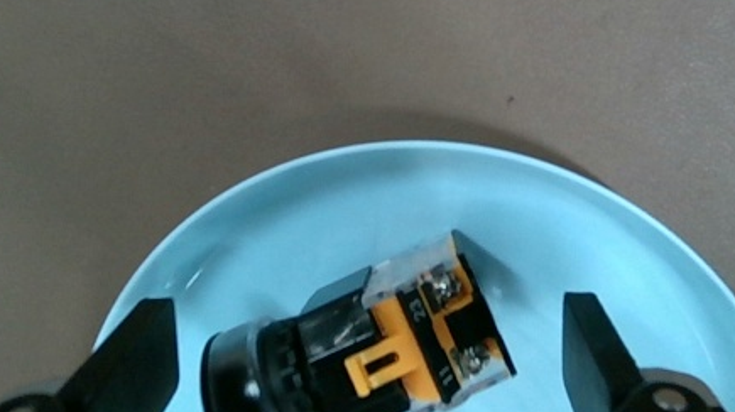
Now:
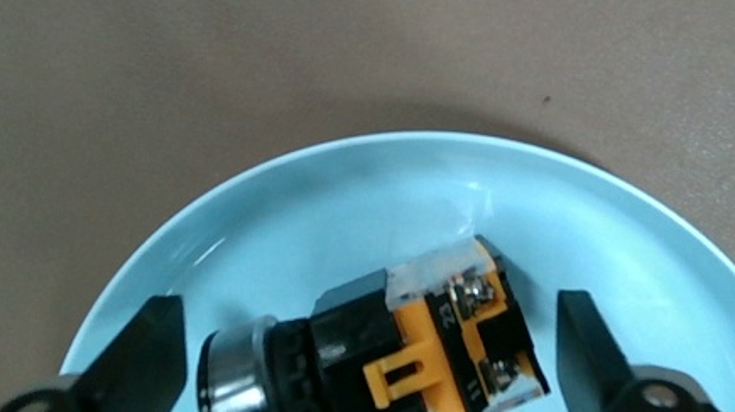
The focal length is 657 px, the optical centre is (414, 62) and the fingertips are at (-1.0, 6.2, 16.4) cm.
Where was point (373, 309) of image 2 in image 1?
[351, 307]
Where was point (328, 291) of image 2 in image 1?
[320, 289]
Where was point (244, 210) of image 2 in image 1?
[242, 218]
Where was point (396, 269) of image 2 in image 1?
[380, 266]
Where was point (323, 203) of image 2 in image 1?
[315, 208]
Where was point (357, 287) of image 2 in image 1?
[343, 286]
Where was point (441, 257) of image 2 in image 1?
[419, 253]
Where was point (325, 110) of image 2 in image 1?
[318, 120]
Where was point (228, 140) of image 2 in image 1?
[230, 149]
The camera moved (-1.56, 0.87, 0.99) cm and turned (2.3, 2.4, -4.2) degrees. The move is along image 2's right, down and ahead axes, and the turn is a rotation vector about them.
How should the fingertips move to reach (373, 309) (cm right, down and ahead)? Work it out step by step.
In image 1: (351, 307)
Lens distortion: small
Corrected for the turn = (351, 307) rotated by (-2.3, -2.4, 4.2) degrees = (303, 333)
Disparity in x = 303 − 373 = -70 px
Pixels from centre = 303 − 414 = -111 px
Depth = (focal length × move right − pixels from centre × move ahead) ÷ disparity = (657 × (-1.56) − (-111) × 0.99) ÷ (-70) = (-1024.92 − (-109.89)) ÷ (-70) = -915.03 ÷ (-70) = 13.1 cm
Right of the camera = (x − centre x) × depth ÷ focal length = (373 − 414) × 13.1 ÷ 657 = -0.8 cm
Down from the camera = (y − centre y) × depth ÷ focal length = (309 − 62) × 13.1 ÷ 657 = 4.9 cm
Offset = (right, down, depth) − fingertips = (-0.8, 4.9, 13.1) − (-1.0, 6.2, 16.4) = (0.2, -1.3, -3.3) cm
Is that point where the fingertips would close? maybe
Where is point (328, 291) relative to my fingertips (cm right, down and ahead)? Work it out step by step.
In image 1: (320, 289)
Lens distortion: small
Corrected for the turn = (320, 289) rotated by (-2.3, -2.4, 4.2) degrees = (272, 312)
Disparity in x = 272 − 328 = -56 px
Pixels from centre = 272 − 414 = -142 px
Depth = (focal length × move right − pixels from centre × move ahead) ÷ disparity = (657 × (-1.56) − (-142) × 0.99) ÷ (-56) = (-1024.92 − (-140.58)) ÷ (-56) = -884.34 ÷ (-56) = 15.8 cm
Right of the camera = (x − centre x) × depth ÷ focal length = (328 − 414) × 15.8 ÷ 657 = -2.1 cm
Down from the camera = (y − centre y) × depth ÷ focal length = (291 − 62) × 15.8 ÷ 657 = 5.5 cm
Offset = (right, down, depth) − fingertips = (-2.1, 5.5, 15.8) − (-1.0, 6.2, 16.4) = (-1.1, -0.7, -0.6) cm
Is that point where the fingertips would close? yes
